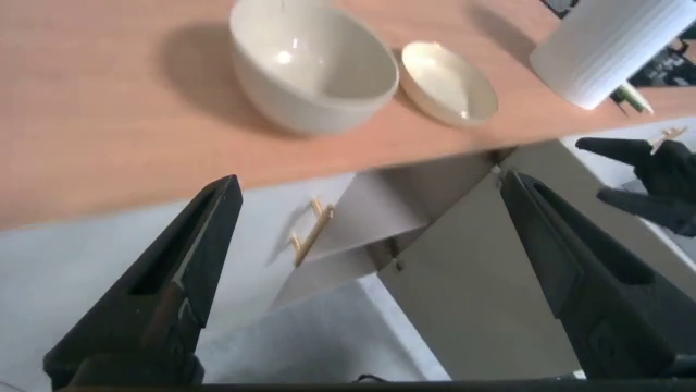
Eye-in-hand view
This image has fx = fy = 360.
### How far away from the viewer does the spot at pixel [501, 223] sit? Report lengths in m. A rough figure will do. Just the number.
0.69

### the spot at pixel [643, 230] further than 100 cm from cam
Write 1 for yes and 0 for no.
0

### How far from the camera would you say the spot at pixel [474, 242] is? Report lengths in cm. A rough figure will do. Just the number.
75

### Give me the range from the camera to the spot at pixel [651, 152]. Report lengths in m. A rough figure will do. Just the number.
0.37

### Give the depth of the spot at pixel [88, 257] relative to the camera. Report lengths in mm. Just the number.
239

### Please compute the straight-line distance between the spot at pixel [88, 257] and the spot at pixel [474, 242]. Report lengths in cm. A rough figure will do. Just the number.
68

